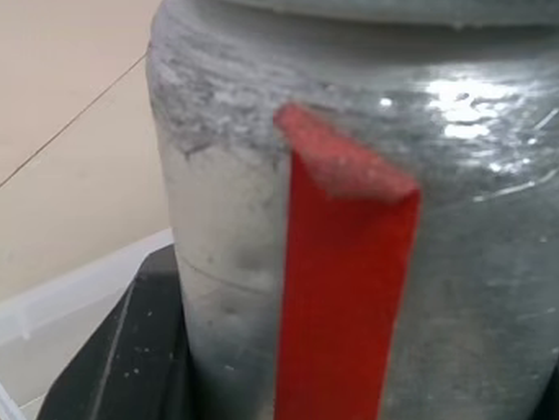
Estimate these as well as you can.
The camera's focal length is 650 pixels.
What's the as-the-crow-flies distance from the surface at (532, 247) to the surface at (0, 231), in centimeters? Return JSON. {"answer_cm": 29.9}
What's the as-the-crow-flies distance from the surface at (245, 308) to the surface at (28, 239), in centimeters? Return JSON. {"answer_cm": 27.2}
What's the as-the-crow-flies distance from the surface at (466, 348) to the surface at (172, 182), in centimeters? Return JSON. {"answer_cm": 3.1}
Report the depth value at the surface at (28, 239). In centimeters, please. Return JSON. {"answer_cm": 30.5}
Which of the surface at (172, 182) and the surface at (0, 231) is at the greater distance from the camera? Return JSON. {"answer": "surface at (0, 231)"}
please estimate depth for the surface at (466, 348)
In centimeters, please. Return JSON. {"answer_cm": 5.7}
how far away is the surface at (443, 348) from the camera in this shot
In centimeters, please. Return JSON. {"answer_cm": 5.7}
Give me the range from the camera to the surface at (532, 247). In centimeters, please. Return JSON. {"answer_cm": 5.5}
